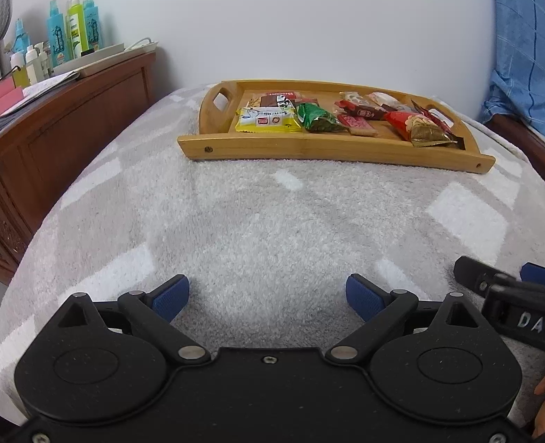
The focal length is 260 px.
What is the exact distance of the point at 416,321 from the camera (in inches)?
3.36

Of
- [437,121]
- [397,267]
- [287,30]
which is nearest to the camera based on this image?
[397,267]

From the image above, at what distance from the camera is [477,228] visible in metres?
0.192

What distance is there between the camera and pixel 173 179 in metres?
0.240

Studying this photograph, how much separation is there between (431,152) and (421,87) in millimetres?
512

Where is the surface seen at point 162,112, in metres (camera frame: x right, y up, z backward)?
(-0.201, 0.198, -0.414)

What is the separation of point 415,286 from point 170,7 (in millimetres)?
746

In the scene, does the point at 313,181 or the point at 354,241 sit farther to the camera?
the point at 313,181

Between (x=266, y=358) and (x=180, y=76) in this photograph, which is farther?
(x=180, y=76)

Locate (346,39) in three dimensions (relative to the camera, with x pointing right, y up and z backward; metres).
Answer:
(0.186, 0.449, -0.513)

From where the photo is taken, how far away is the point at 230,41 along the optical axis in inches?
20.92

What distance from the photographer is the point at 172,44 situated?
527 millimetres

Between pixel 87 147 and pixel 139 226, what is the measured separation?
0.274 meters

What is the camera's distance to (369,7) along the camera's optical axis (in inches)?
17.36

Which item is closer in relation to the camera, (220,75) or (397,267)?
(397,267)

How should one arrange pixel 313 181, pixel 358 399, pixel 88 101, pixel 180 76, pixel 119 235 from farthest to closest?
pixel 180 76 > pixel 88 101 > pixel 313 181 > pixel 119 235 > pixel 358 399

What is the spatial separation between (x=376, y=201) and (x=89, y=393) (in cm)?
22.8

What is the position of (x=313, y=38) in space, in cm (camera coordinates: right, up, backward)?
(10.1, 44.9, -51.8)

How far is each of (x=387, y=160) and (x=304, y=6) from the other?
49.6cm

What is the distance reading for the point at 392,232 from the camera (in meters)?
0.191

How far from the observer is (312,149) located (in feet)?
0.803

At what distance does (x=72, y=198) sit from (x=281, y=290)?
267mm

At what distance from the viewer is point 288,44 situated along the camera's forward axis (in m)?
0.535
